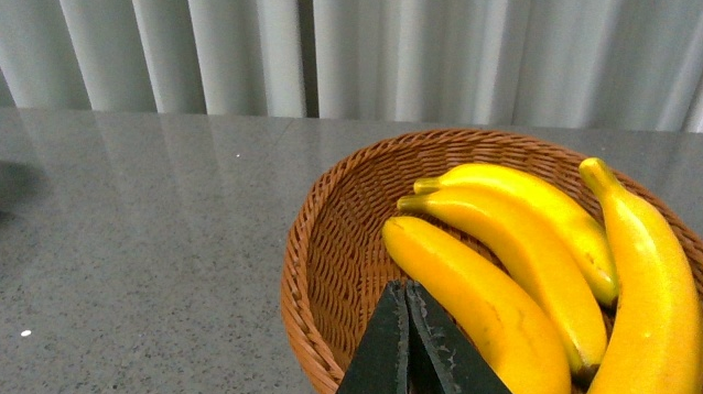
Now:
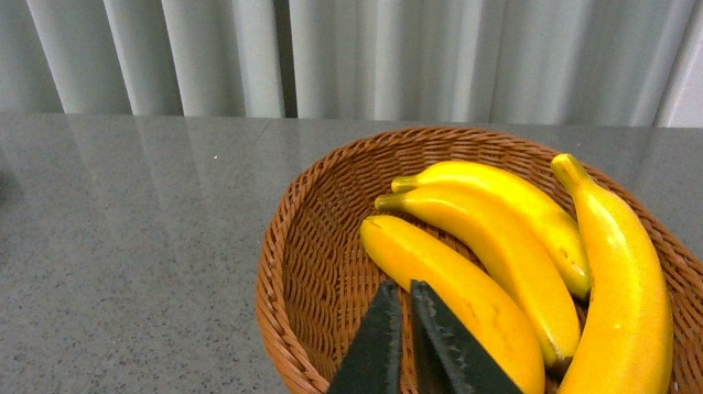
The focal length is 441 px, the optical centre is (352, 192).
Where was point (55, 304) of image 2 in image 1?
[83, 296]
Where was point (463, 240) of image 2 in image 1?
[486, 243]
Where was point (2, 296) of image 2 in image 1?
[34, 287]
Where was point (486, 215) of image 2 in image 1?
[510, 218]
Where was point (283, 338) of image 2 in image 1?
[308, 336]
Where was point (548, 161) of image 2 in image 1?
[574, 165]
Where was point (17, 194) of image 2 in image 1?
[47, 188]
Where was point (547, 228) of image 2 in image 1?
[572, 233]
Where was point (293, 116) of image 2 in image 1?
[315, 115]
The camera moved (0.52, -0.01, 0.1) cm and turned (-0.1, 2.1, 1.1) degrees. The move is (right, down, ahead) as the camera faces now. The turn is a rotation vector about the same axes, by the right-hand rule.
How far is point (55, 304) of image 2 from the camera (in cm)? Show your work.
In image 1: (83, 296)
Lens distortion: small
With the camera's turn undone = (83, 296) rotated by (0.1, -2.1, -1.1) degrees = (63, 303)
Shift in x = 63 − 55 = 8 px, too small to triangulate
Estimated depth ≈ 31.9 cm
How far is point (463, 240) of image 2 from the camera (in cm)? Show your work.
In image 1: (486, 243)
Lens distortion: small
With the camera's turn undone = (486, 243) rotated by (0.1, -2.1, -1.1) degrees = (469, 239)
Shift in x = 469 − 463 = 6 px, too small to triangulate
Estimated depth ≈ 34.6 cm
